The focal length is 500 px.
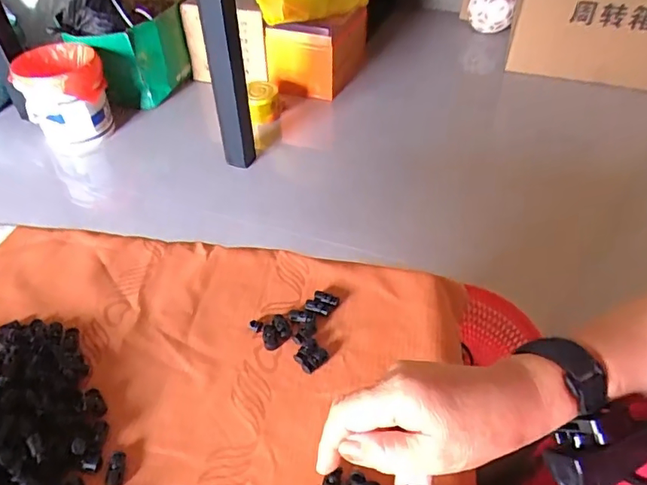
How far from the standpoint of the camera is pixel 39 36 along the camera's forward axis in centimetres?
185.0

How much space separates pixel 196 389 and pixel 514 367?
11.38 inches

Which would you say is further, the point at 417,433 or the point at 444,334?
the point at 444,334

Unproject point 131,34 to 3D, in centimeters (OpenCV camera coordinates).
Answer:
(-64.3, -69.6, 163.8)

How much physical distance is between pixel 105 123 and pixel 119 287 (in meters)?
1.280

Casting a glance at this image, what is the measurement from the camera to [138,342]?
0.502 metres

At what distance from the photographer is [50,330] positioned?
504 millimetres

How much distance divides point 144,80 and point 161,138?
212 millimetres

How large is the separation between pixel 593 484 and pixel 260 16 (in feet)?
5.626

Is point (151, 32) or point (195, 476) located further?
point (151, 32)

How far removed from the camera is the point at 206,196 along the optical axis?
207.6cm

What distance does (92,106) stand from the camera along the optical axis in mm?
1581

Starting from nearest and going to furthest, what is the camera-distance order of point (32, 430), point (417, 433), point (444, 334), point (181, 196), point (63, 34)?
point (417, 433), point (32, 430), point (444, 334), point (63, 34), point (181, 196)

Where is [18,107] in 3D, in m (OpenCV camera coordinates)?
(-1.086, -0.481, 1.728)

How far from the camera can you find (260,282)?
0.566 metres

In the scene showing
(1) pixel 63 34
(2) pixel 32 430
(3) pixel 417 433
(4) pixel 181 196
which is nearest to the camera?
(3) pixel 417 433

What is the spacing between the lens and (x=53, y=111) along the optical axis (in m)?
1.527

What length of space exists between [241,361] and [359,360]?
0.117 m

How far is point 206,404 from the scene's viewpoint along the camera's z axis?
17.96 inches

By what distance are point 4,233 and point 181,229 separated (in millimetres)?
1438

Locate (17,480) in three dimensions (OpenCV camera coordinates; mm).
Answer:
(-238, 185, 376)

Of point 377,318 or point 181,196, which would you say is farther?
point 181,196

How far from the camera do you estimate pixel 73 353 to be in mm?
488
